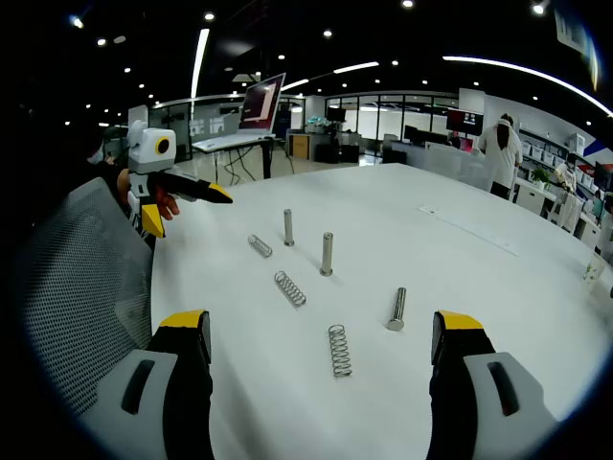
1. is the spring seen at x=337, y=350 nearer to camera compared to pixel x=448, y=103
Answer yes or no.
yes
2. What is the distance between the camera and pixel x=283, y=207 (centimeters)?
45.7 centimeters
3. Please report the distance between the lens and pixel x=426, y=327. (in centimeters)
17.6 centimeters
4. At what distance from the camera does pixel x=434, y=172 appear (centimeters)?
106.2 centimeters
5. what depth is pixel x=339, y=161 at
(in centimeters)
522.5 centimeters
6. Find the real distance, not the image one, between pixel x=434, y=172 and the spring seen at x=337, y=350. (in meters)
1.230 meters
